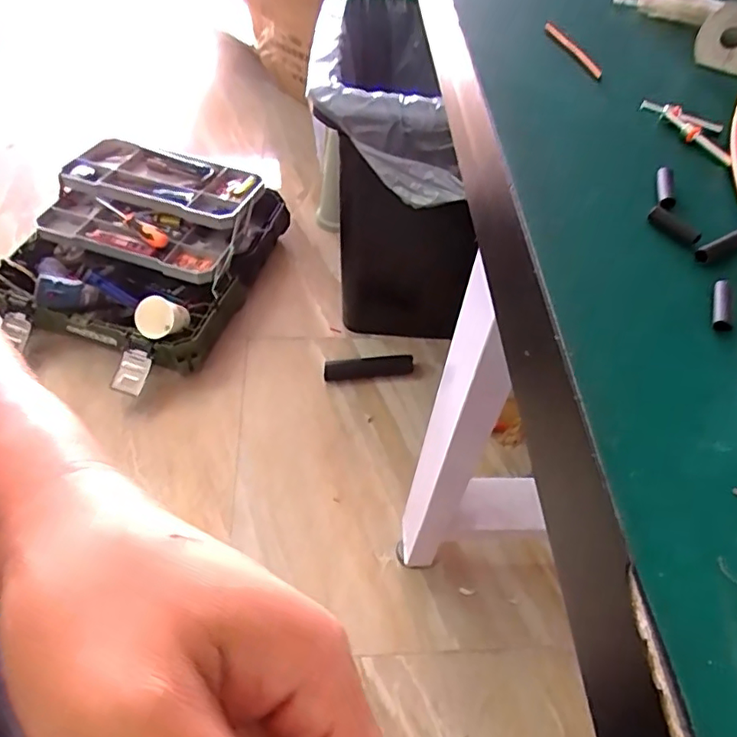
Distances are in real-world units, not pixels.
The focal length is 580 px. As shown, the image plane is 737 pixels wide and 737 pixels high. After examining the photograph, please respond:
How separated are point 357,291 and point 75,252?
0.59 m

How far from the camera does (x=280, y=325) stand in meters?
1.17

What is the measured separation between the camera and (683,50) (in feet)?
0.82

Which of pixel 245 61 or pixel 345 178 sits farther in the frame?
pixel 245 61

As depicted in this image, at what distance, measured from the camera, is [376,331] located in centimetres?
122.1

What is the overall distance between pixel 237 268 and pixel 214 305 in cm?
11.7

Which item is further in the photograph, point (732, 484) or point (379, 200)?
point (379, 200)

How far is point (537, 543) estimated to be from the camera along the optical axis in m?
0.96

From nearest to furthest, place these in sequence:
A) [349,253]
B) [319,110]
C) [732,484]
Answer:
[732,484], [319,110], [349,253]

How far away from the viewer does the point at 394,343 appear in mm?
1185

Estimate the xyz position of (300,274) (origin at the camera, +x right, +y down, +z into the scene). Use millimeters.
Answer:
(-151, -208, 1280)

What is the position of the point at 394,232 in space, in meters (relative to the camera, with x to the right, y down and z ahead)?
(0.040, -0.211, 0.900)

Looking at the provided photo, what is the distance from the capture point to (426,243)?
0.88 m

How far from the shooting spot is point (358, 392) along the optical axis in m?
1.11

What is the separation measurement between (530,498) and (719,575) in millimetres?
707

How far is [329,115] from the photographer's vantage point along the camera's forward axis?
76.3 cm

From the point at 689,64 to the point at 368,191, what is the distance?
615 millimetres

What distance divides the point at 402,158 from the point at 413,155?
1.7cm

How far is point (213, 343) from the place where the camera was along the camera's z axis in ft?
3.77

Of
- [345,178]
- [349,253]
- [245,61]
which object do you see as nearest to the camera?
[345,178]

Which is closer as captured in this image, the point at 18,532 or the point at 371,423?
the point at 18,532

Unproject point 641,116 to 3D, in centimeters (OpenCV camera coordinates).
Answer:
(10.4, -9.6, 22.3)

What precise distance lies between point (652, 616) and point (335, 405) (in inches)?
39.17
